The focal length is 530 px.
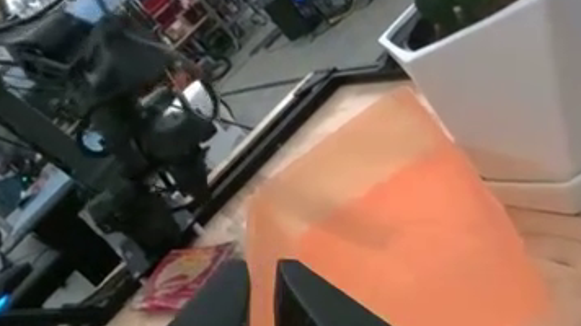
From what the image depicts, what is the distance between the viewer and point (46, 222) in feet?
3.58

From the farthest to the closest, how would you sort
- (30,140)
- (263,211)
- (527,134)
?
(30,140) → (263,211) → (527,134)

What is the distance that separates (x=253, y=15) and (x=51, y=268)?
435.0 cm

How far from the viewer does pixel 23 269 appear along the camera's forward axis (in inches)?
42.80

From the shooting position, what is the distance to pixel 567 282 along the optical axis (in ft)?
1.04

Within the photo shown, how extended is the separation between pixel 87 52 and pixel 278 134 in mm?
362

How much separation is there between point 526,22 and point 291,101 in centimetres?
59.7

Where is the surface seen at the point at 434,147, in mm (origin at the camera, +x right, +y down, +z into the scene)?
(129, -13, 511)

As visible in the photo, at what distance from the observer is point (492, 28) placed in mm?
300

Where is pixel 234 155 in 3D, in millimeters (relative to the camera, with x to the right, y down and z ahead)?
(-97, -11, 885)

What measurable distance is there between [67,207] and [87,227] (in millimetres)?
62

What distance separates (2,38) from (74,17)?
0.11 m

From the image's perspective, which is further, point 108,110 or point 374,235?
point 108,110

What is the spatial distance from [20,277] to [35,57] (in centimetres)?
72.7

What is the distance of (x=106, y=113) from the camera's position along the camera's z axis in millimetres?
556

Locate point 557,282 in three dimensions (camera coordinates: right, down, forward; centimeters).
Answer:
(15.0, 6.9, 32.1)

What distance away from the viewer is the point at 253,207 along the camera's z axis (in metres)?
0.52

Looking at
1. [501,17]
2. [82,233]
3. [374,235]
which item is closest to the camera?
[501,17]

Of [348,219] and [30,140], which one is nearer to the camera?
[348,219]

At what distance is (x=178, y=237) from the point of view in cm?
77.1

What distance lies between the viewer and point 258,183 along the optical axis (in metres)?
0.77

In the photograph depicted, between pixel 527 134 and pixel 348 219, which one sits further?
pixel 348 219

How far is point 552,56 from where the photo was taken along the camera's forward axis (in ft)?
0.98
